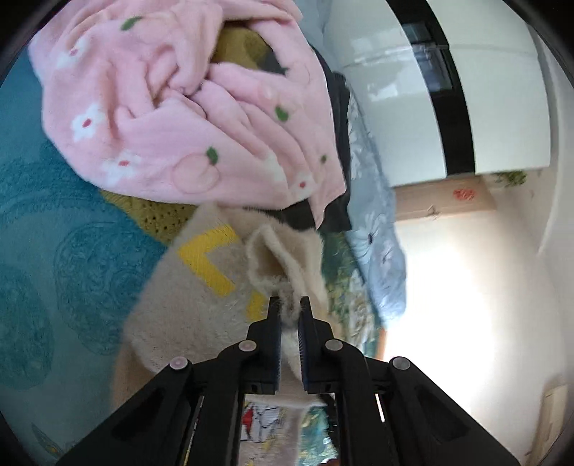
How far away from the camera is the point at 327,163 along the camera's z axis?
11.37 inches

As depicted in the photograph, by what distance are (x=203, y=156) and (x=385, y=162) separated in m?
1.692

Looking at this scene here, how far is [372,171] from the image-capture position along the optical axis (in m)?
0.750

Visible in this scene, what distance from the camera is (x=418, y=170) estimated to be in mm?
1442

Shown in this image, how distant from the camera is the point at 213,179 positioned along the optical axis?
17.1 cm

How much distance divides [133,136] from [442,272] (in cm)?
259.9

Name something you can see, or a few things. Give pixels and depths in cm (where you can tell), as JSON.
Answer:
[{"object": "pink flowered fleece", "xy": [187, 118], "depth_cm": 13.3}, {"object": "beige sweater", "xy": [187, 308], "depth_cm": 14.1}, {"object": "teal blanket", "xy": [50, 251]}]

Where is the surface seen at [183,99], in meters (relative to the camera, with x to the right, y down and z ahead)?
(-0.086, -0.124, 0.139)

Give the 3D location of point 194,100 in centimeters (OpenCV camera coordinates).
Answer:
(-8.3, -13.3, 15.4)

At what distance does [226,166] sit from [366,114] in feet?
5.043

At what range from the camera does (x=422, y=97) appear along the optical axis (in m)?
1.025

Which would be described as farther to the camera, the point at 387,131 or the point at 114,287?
the point at 387,131

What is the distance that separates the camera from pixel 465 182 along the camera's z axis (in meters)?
2.308

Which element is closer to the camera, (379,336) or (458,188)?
(379,336)

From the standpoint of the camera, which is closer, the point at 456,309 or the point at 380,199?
the point at 380,199

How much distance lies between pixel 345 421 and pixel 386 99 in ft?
5.494

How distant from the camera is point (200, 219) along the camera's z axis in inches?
6.66

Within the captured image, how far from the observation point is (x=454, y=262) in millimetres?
1893
